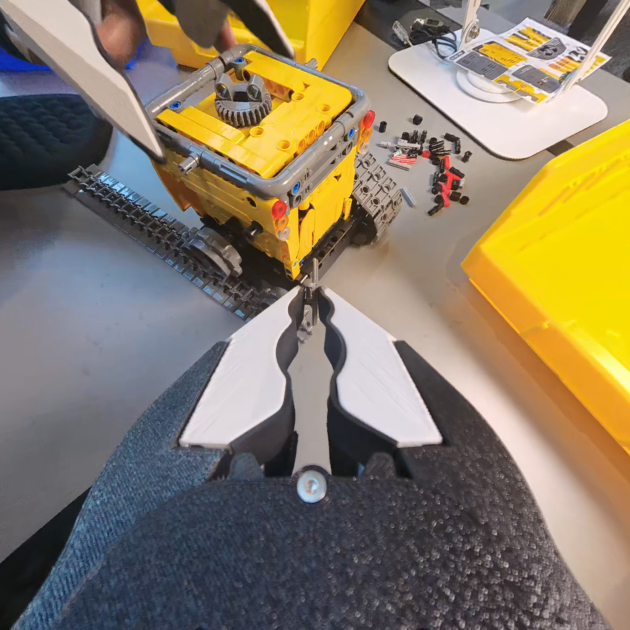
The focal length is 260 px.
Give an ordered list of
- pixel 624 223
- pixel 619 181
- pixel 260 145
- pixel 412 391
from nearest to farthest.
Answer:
pixel 412 391
pixel 260 145
pixel 619 181
pixel 624 223

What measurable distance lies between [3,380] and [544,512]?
382 mm

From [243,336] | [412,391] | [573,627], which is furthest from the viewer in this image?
[243,336]

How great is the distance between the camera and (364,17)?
39.1 cm

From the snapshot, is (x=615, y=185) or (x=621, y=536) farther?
(x=615, y=185)

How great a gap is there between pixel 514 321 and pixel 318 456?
16.0 centimetres

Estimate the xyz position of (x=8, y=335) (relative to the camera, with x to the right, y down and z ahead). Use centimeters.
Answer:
(-24.4, 1.6, 21.1)

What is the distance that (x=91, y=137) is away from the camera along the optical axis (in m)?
0.276

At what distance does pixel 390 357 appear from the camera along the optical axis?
8.8cm

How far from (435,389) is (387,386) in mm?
14

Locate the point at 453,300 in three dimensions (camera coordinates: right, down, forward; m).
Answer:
(0.115, -0.012, 0.218)

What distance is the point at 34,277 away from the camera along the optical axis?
0.758 feet

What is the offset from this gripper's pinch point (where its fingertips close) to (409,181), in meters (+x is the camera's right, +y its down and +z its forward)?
(0.095, -0.121, 0.116)

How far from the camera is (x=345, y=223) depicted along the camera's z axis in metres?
0.210

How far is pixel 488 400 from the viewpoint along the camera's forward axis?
7.41 inches

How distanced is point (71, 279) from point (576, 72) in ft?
1.747

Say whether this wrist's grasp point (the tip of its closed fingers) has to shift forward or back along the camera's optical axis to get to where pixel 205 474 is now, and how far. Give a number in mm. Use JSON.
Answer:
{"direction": "back", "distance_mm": 96}

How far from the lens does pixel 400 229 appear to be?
0.807 ft

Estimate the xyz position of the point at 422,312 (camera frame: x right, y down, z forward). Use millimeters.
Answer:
(87, -2, 214)

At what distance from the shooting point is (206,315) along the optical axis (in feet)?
0.709

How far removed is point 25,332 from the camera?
21.2cm

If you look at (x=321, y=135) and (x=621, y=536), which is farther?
(x=621, y=536)

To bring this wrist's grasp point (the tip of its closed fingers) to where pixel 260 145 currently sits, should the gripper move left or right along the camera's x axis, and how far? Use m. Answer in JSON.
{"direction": "left", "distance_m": 0.026}

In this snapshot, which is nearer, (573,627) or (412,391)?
(573,627)

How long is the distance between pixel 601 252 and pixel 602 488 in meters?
0.186

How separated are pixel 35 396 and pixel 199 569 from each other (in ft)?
0.788

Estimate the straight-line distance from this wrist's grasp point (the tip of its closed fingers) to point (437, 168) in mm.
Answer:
224
